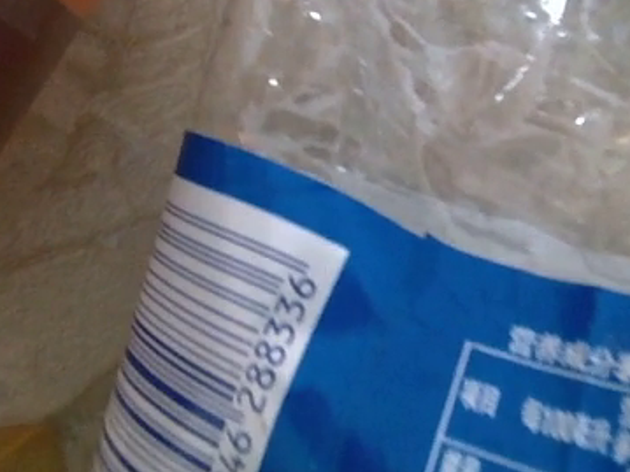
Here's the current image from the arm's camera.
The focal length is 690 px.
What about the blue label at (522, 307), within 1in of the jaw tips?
No.
